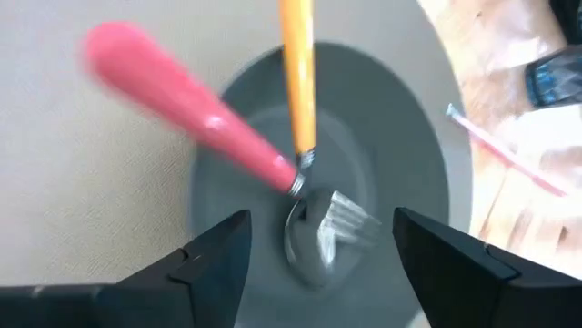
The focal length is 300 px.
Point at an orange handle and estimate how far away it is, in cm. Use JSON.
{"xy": [296, 18], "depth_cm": 12.0}
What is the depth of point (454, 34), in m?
0.315
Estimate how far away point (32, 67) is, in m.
0.139
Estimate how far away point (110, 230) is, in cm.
14.8
